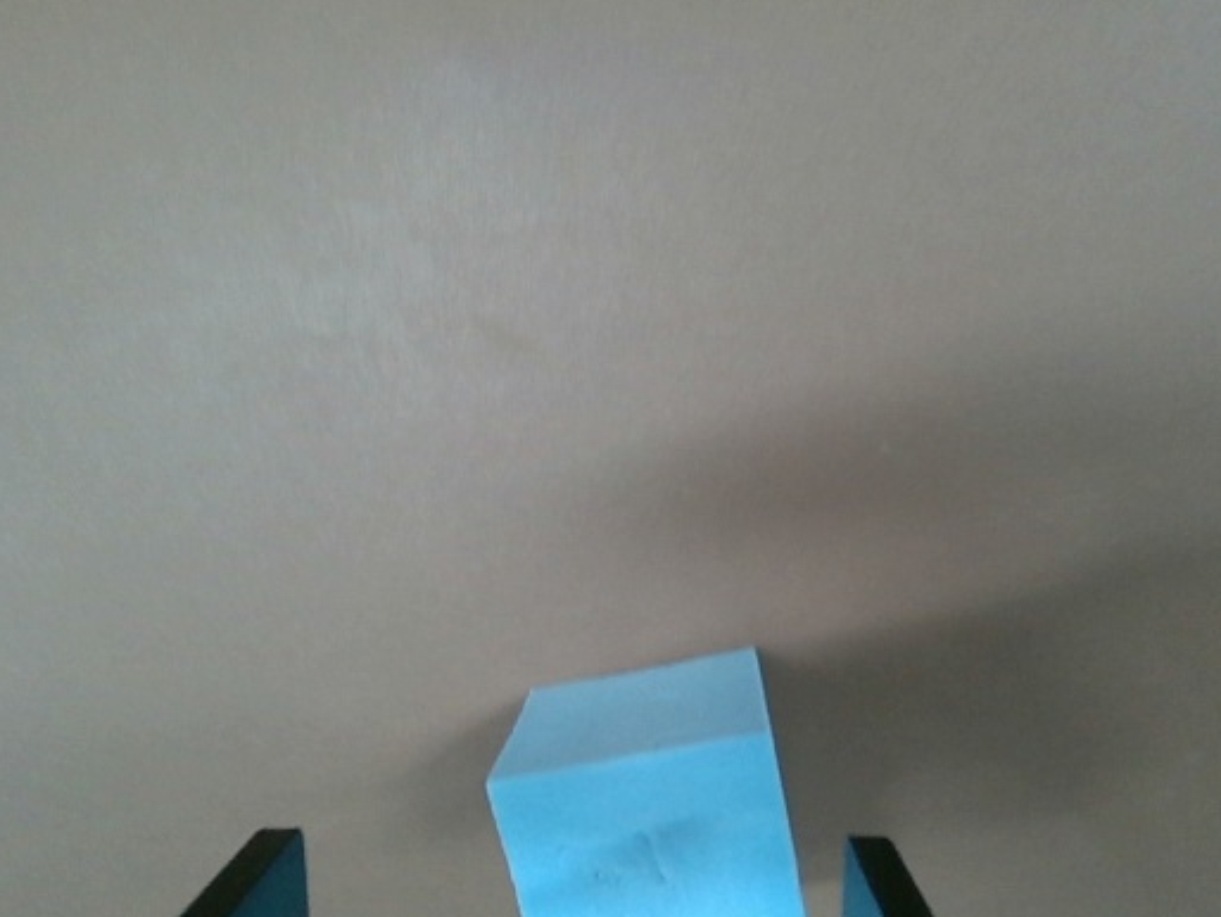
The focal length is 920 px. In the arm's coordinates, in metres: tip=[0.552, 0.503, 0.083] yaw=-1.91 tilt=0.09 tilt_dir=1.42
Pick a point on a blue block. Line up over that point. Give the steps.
Blue block: pixel (652, 865)
Where the gripper would land: (594, 812)
Error right in the picture ≈ 0.011 m
Error up in the picture ≈ -0.010 m
Picture right, in the arm's axes = (cos(yaw), sin(yaw)) = (cos(-1.91), sin(-1.91)) = (-0.333, -0.943)
Picture up, in the arm's axes = (-sin(yaw), cos(yaw)) = (0.943, -0.333)
Move = error right × picture right + error up × picture up = 0.011 × (-0.333, -0.943) + (-0.010) × (0.943, -0.333) = (-0.013, -0.007) m
New position = tip + move = (0.552, 0.503) + (-0.013, -0.007) = (0.539, 0.496) m
Length of the move = √((-0.013)² + (-0.007)²) = 0.015 m
Lined up before the move (within 0.02 m)? 0.015 < 0.02, so yes
